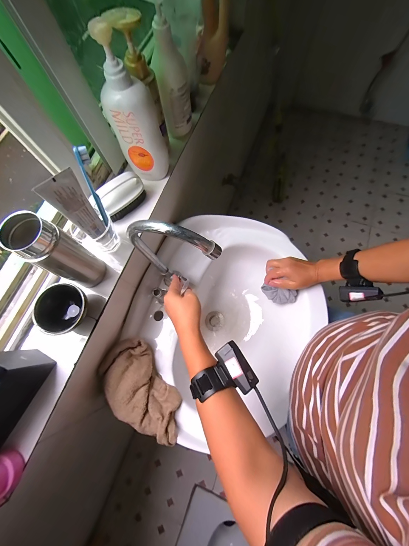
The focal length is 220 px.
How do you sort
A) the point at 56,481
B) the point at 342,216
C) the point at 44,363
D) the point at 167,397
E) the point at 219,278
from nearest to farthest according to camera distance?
the point at 44,363, the point at 167,397, the point at 219,278, the point at 56,481, the point at 342,216

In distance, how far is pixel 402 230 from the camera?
141.7 cm

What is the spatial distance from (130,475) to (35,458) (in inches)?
16.27

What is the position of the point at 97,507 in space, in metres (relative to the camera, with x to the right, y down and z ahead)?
(-0.467, 1.016, 0.964)

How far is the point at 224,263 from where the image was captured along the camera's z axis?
0.678 metres

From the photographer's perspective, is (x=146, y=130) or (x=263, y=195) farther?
(x=263, y=195)

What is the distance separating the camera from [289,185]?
1.609m

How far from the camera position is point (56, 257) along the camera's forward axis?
331 mm

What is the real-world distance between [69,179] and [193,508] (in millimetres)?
1262

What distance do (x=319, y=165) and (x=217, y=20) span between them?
1.431 m

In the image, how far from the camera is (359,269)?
1.431ft

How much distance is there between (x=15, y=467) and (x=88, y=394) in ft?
0.659

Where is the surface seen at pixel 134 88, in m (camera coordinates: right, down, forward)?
(-0.105, -0.279, 0.336)

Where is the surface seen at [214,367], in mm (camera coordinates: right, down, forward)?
(15, 144, 339)

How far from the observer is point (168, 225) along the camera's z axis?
0.295 meters

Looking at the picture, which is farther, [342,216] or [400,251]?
[342,216]

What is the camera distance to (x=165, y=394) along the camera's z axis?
489 millimetres

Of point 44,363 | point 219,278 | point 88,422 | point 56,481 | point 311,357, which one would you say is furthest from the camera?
point 88,422

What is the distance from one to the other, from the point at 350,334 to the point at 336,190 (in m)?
1.455

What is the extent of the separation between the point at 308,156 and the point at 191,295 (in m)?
1.746

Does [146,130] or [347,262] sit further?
[347,262]

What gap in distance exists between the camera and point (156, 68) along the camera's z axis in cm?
40.4

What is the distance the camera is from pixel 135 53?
35.5 centimetres
